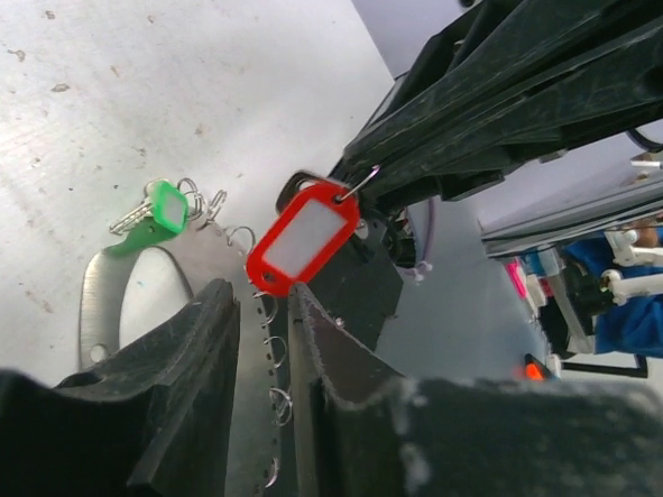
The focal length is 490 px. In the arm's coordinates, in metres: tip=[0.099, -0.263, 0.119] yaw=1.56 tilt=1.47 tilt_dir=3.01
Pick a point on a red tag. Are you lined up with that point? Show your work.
Red tag: pixel (313, 227)
Going straight down, the gripper lands at: (69, 354)
Error right in the picture: about 0.008 m
Error up in the picture: about 0.020 m
Picture right, in the arm's axes = (cos(yaw), sin(yaw)) = (cos(1.56), sin(1.56)) = (0.011, 1.000)
Picture up, in the arm's axes = (-sin(yaw), cos(yaw)) = (-1.000, 0.011)
Move = error right * picture right + error up * picture up = 0.008 * (0.011, 1.000) + 0.020 * (-1.000, 0.011) = (-0.020, 0.008) m
New position = tip + move = (0.099, -0.263) + (-0.020, 0.008) = (0.079, -0.255) m
Length of the move = sqrt((-0.020)^2 + 0.008^2) = 0.022 m
Lined up (within 0.02 m)? 0.022 >= 0.02, so no
